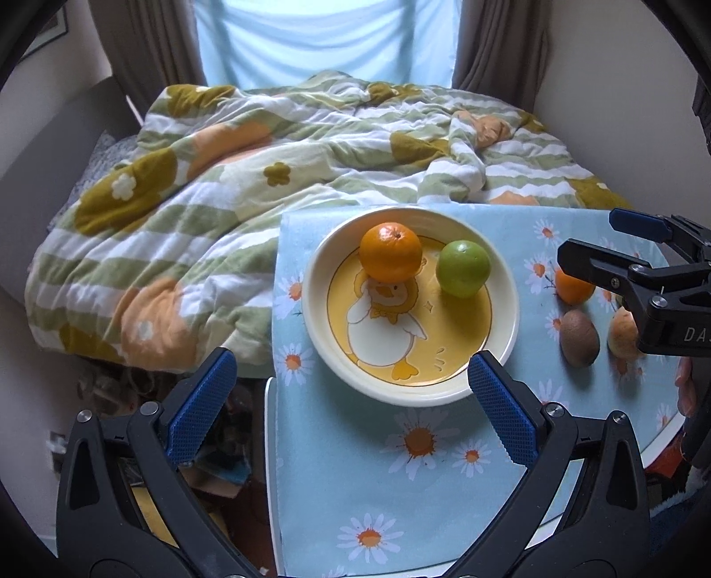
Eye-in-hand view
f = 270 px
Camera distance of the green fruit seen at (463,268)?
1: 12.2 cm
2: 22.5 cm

2: 22.5 cm

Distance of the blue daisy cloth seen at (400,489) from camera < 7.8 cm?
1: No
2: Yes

1: No

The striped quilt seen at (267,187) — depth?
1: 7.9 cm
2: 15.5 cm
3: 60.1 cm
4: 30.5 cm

3: 60.1 cm

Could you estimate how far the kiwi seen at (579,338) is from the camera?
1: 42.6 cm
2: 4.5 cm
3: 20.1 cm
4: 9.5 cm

3: 20.1 cm

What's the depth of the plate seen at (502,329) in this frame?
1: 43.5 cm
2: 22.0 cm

2: 22.0 cm

